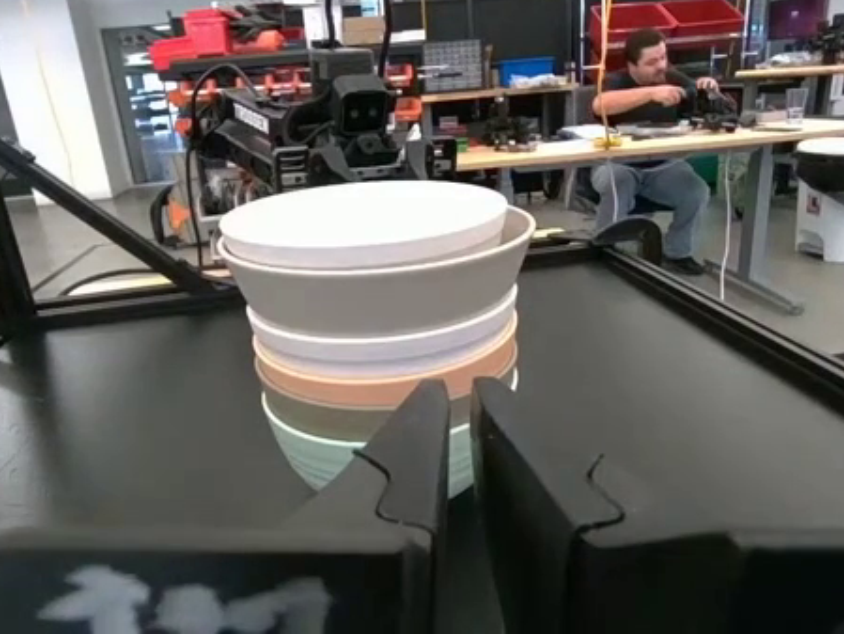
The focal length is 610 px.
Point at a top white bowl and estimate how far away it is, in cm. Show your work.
Pixel: (354, 226)
Endpoints: (222, 233), (504, 217)
Size in pixels = √((504 − 222)² + (233 − 217)²) = 282 px
Physical size ≈ 13.4 cm
Distance = focal length × physical size ÷ size in pixels = 610 × 13.4 ÷ 282 = 29.0 cm
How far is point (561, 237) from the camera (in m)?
0.857
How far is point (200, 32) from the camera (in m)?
2.210
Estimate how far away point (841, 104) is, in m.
3.477
